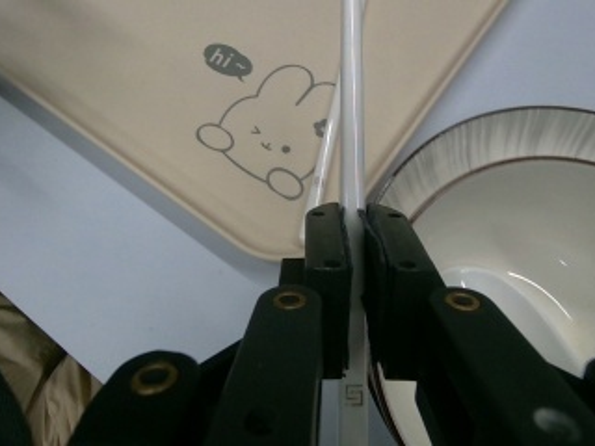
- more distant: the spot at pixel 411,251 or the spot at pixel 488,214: spot at pixel 488,214
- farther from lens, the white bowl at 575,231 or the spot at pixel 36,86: spot at pixel 36,86
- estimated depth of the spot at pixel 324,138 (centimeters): 21.5
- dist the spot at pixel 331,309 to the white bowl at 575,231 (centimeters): 16.4
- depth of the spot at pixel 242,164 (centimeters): 21.5
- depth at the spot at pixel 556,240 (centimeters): 18.7
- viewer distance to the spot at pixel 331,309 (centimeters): 7.9
